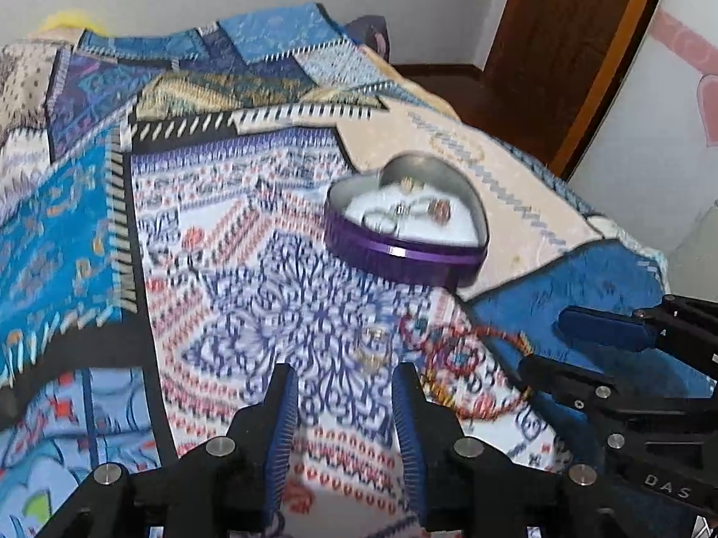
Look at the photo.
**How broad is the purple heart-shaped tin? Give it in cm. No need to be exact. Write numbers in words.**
ten centimetres

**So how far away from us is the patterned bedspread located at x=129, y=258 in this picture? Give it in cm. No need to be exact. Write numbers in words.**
twenty centimetres

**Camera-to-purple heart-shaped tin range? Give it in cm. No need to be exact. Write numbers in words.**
twenty-one centimetres

